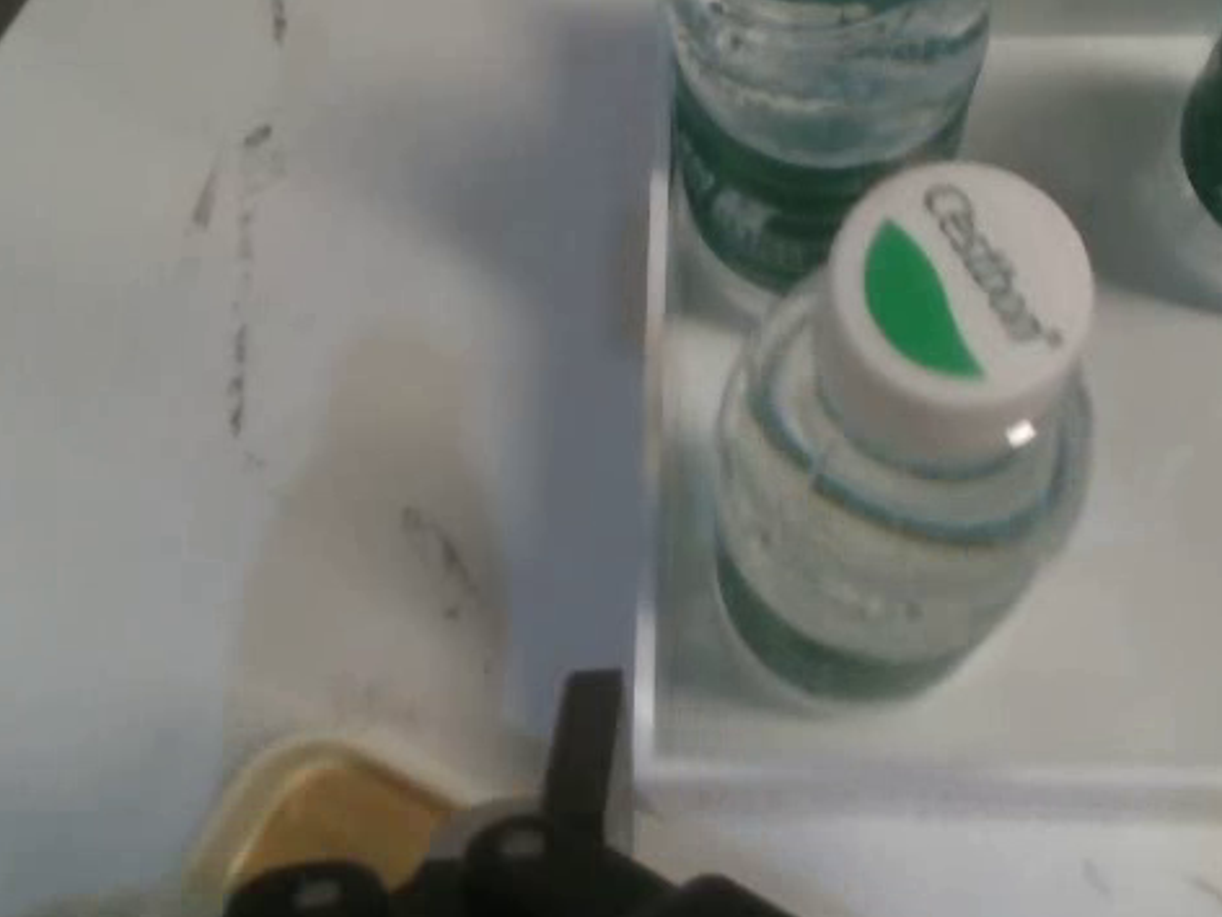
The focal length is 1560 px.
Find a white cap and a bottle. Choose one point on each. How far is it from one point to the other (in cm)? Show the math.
White cap: at (956, 283), depth: about 18.6 cm
Bottle: at (904, 418), depth: about 19.3 cm
Difference across the image: about 1.7 cm
Depth difference = 19.3 - 18.6 = 0.7 cm
Straight-line distance = sqrt(difference across the image^2 + depth difference^2) = sqrt(1.7^2 + 0.7^2) = 1.8 cm
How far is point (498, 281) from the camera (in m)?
0.390
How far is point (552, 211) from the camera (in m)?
0.395
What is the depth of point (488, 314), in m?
0.387
